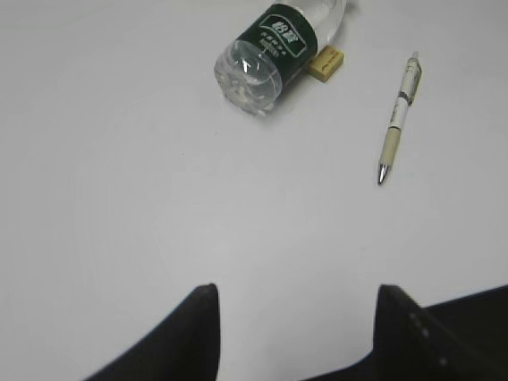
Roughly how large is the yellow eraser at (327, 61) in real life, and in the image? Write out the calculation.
Real span ≈ 3.4 cm
Endpoints: (314, 76), (337, 50)
Span in pixels = √((337 − 314)² + (76 − 50)²) = 35 px
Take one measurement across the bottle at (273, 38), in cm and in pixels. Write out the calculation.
Real span ≈ 5.6 cm
Endpoints: (255, 22), (305, 66)
Span in pixels = √((305 − 255)² + (66 − 22)²) = 67 px
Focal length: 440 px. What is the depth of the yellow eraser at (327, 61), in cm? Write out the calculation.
Depth = focal length × real span ÷ span in pixels = 440 × 3.4 ÷ 35 = 42.7 cm
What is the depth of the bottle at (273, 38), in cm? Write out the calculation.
Depth = focal length × real span ÷ span in pixels = 440 × 5.6 ÷ 67 = 36.8 cm
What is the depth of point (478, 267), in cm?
33.5
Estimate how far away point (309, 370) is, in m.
0.303
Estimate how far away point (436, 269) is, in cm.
33.4
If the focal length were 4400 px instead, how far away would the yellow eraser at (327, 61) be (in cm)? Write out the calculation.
Depth = focal length × real span ÷ span in pixels = 4400 × 3.4 ÷ 35 = 427.4 cm
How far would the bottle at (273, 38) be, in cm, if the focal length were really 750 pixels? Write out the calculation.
Depth = focal length × real span ÷ span in pixels = 750 × 5.6 ÷ 67 = 62.7 cm
